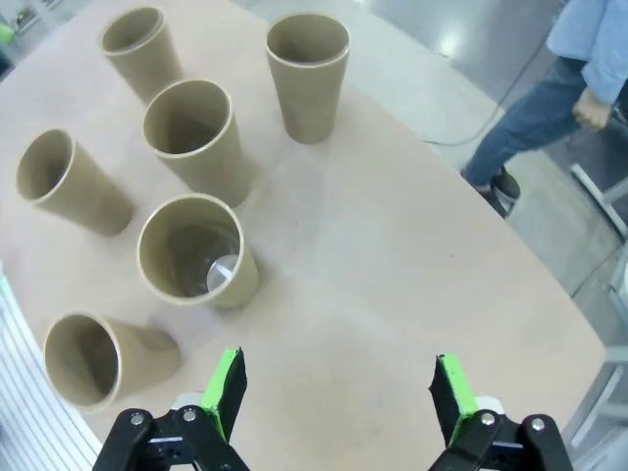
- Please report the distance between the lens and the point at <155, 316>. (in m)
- 0.404 metres.
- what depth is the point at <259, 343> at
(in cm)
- 39.9 centimetres.
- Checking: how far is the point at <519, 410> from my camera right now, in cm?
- 37.5 centimetres.
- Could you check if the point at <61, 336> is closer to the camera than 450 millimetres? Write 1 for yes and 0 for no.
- 1
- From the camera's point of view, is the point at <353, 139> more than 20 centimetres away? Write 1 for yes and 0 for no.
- 1
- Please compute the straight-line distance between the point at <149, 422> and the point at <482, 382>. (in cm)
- 41.4 centimetres.
